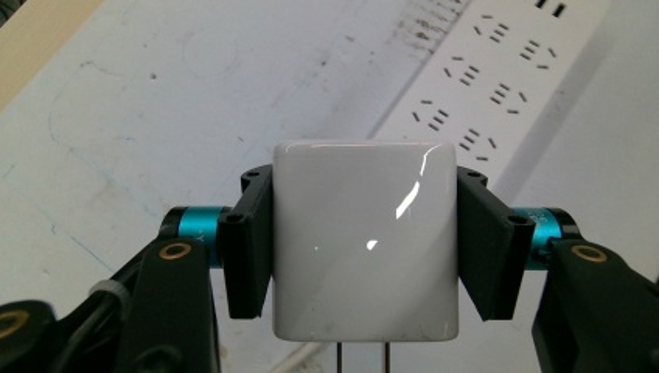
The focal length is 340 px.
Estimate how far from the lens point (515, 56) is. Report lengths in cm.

Somewhere near 24.5 cm.

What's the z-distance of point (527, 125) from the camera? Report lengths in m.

Looks like 0.235 m.

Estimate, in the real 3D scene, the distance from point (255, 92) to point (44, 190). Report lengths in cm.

Around 19.2 cm.

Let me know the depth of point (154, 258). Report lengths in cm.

Depth: 6.8 cm.

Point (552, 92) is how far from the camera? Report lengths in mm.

About 238 mm.

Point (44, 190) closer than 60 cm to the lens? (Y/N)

Y

